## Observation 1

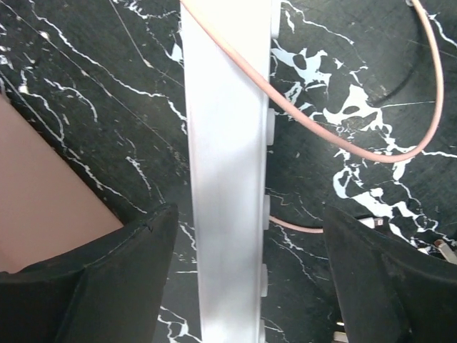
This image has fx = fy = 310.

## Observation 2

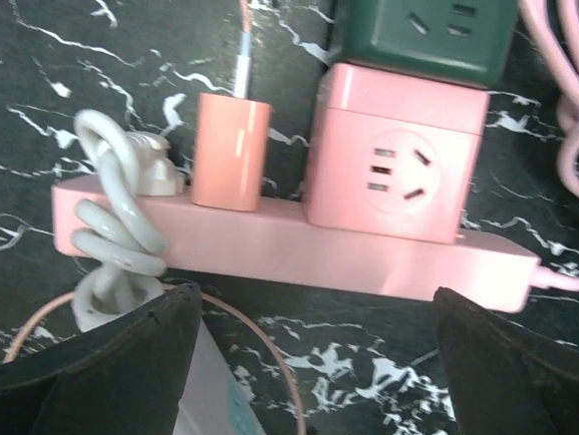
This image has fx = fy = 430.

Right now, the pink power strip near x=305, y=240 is 1.1 in from the gripper tips.
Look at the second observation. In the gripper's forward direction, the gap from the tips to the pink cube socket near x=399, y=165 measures 1.6 in.
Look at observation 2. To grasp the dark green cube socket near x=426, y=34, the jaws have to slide right.
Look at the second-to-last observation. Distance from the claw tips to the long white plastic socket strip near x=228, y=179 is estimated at 1.3 in.
